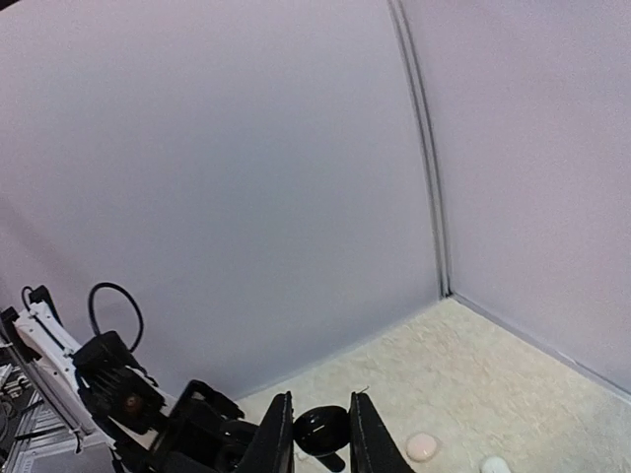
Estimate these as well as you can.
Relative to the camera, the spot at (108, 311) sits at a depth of 58cm.
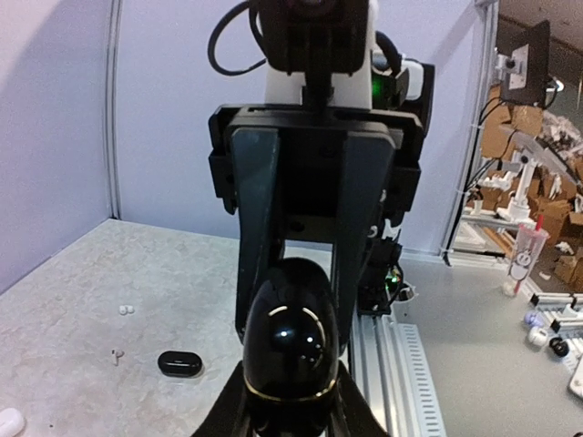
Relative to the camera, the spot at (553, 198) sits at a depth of 302cm.
